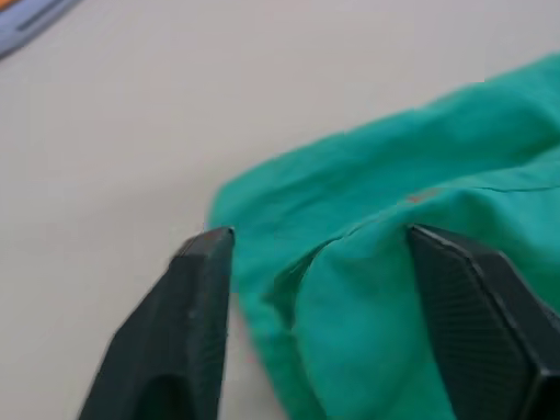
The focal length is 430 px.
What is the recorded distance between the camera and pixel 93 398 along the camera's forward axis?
57 millimetres

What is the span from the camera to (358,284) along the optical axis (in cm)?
10.0

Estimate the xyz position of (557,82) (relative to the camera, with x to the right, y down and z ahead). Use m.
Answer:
(0.092, -0.042, 0.142)

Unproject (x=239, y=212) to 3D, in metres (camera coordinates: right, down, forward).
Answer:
(-0.013, 0.001, 0.137)

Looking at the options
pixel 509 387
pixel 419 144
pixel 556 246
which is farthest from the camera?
pixel 419 144

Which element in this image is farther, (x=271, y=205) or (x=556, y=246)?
(x=271, y=205)

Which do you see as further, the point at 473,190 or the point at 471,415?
the point at 473,190

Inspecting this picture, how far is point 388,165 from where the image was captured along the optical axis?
135 mm

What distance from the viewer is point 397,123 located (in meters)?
0.14

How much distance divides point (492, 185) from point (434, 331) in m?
0.04

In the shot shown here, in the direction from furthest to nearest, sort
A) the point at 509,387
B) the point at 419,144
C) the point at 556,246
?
the point at 419,144 → the point at 556,246 → the point at 509,387

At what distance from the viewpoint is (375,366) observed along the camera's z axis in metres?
0.10

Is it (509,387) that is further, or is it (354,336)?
(354,336)

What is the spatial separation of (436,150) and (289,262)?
5.8 cm

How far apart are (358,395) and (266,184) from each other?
0.07 meters

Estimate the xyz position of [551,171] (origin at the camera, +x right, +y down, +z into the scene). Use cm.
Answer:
(7.1, -1.0, 11.2)

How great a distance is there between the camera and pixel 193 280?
0.07 meters

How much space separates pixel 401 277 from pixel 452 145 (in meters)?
0.06

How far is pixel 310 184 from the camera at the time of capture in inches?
5.34

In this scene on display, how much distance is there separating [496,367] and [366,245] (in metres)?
0.04

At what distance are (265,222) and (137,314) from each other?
7.1 cm

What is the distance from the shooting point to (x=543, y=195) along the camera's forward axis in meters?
0.10

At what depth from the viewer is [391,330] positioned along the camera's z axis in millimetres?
97
